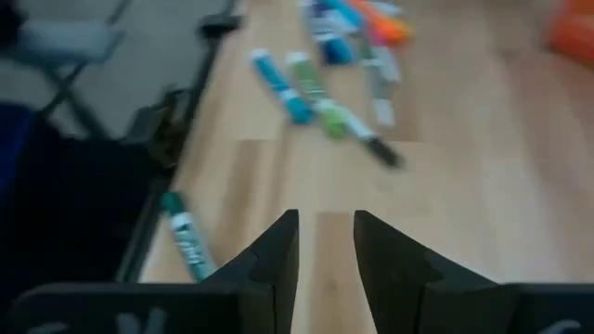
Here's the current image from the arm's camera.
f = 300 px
- If a tool sits on the left side of the dark green cap at 172,202 in the camera's view and pushes it sideways, will the dark green cap at 172,202 move away from the gripper?
- No.
- Would turning the camera right swing it away from or toward the orange bin at 572,32?
- Toward.
- With the picture turned half a revolution, where would the dark green cap at 172,202 lie relative to the gripper, right or left?
- Right.
